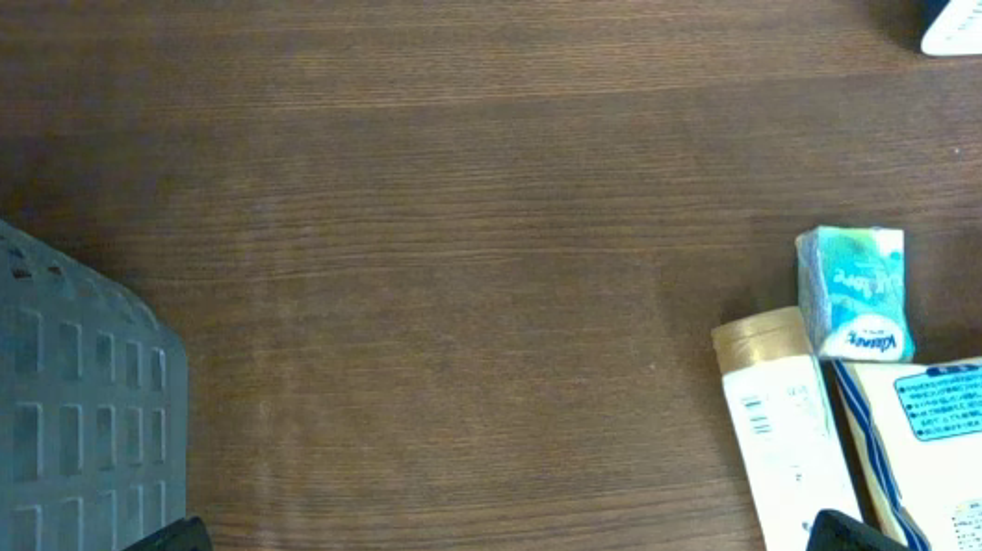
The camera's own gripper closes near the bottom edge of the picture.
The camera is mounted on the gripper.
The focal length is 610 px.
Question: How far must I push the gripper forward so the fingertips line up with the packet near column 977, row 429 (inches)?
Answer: about 7.0 in

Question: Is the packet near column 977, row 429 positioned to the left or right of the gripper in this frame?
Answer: right

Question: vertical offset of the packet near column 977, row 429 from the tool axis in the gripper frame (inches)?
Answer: down by 4.0 in

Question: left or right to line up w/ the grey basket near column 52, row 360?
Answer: left

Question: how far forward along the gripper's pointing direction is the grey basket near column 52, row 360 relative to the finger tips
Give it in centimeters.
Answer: about 12.9 cm

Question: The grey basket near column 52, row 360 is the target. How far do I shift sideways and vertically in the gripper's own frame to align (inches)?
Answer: left by 6.9 in / down by 1.5 in

